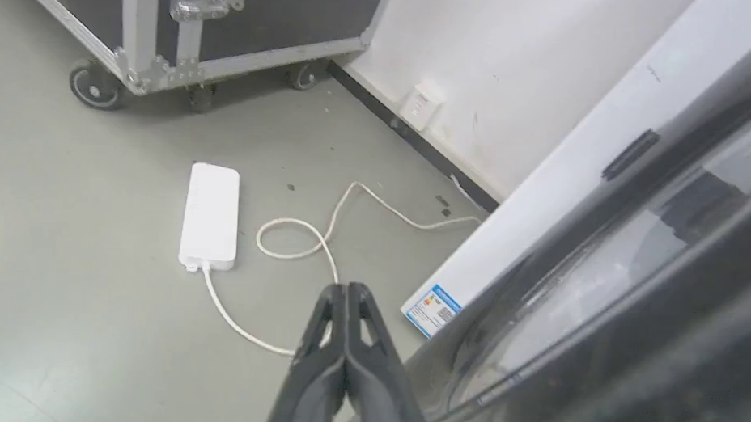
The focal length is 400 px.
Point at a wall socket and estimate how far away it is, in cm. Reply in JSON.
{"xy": [423, 101], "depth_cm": 111.4}
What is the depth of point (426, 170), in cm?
116.7
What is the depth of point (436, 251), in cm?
96.0
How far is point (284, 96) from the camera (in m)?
1.137
